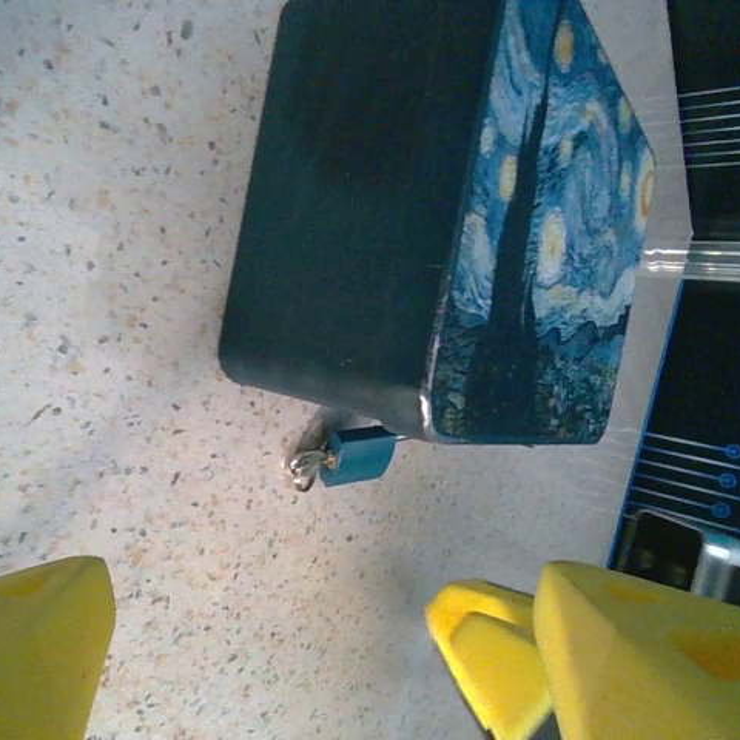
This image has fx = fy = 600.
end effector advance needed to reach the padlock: 0.121 metres.
